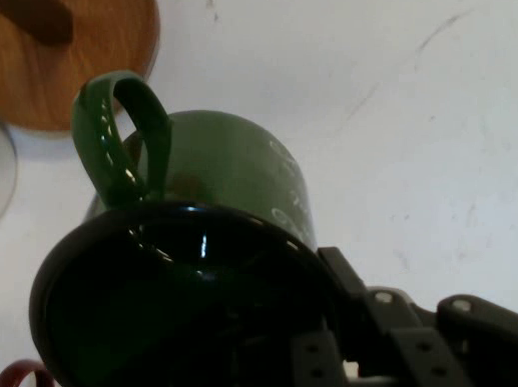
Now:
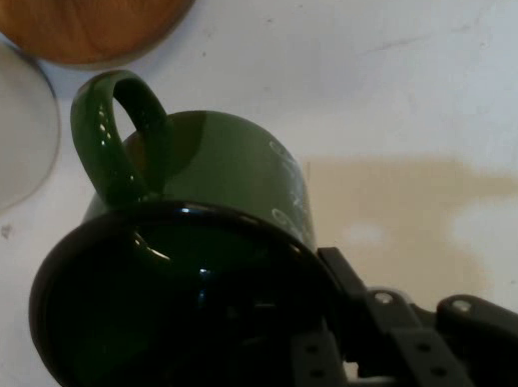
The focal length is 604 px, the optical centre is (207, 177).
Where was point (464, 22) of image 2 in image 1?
[327, 130]
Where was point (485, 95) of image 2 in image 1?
[339, 183]
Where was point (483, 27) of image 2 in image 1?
[340, 134]
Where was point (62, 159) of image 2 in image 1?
[13, 207]
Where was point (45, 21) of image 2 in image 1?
[18, 97]
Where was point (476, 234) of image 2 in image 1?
hidden
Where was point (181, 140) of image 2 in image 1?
moved
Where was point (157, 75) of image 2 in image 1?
hidden
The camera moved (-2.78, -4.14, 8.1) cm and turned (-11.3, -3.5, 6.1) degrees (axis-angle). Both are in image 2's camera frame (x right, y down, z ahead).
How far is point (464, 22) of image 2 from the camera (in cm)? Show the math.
In image 1: (327, 130)
Lens distortion: small
With the camera's turn undone = (327, 130) rotated by (11.3, 3.5, -6.1) degrees = (359, -10)
Shift in x = 359 - 464 = -105 px
Pixels from centre = 359 - 207 = 152 px
Depth = (focal length * move right - pixels from centre * move ahead) / shift = (604 * (-2.78) - 152 * 8.1) / (-105) = (-1679.12 - 1231.2) / (-105) = -2910.32 / (-105) = 27.7 cm
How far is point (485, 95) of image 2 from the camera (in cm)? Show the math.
In image 1: (339, 183)
Lens distortion: small
With the camera's turn undone = (339, 183) rotated by (11.3, 3.5, -6.1) degrees = (375, 45)
Shift in x = 375 - 485 = -110 px
Pixels from centre = 375 - 207 = 168 px
Depth = (focal length * move right - pixels from centre * move ahead) / shift = (604 * (-2.78) - 168 * 8.1) / (-110) = (-1679.12 - 1360.8) / (-110) = -3039.92 / (-110) = 27.6 cm
